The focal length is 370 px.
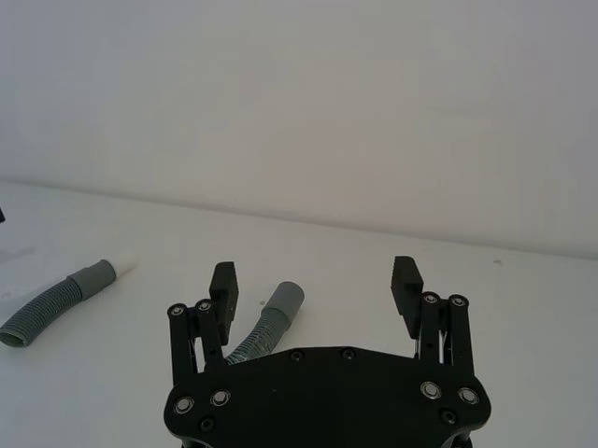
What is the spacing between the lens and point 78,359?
296 mm

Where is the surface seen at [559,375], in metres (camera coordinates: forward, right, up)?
(0.300, 0.213, -0.126)

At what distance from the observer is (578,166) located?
37.9 centimetres

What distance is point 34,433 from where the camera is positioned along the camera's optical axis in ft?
0.817

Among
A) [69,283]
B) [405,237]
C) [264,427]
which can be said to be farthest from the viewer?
[405,237]

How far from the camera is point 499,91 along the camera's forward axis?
361 mm

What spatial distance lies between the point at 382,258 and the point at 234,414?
347mm

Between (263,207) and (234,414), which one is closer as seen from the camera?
(234,414)

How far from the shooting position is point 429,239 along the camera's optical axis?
46.2 cm

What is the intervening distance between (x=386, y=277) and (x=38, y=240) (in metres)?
0.408

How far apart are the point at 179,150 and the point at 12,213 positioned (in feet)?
0.776

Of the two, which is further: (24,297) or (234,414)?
(24,297)

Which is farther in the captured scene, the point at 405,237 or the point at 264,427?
the point at 405,237

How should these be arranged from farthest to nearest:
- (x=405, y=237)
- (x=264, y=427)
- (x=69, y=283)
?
(x=405, y=237)
(x=69, y=283)
(x=264, y=427)

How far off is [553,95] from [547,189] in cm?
10.3

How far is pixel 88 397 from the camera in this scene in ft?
0.891

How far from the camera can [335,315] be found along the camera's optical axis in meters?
0.350

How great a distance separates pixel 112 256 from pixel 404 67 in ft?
1.230

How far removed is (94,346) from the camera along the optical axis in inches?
12.10

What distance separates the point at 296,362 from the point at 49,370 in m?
0.274

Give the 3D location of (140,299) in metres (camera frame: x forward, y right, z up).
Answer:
(0.356, -0.156, -0.074)

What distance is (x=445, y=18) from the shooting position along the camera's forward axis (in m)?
0.340

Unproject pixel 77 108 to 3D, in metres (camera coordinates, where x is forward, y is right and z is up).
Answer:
(0.480, -0.296, 0.152)
